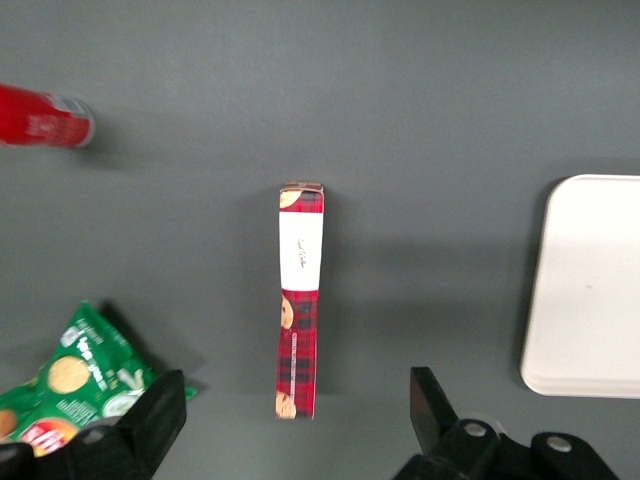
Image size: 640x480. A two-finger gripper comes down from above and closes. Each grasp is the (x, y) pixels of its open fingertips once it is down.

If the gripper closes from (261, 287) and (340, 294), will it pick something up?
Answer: Yes

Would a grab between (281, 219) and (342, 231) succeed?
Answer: No

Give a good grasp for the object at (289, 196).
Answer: [[273, 300], [328, 303]]

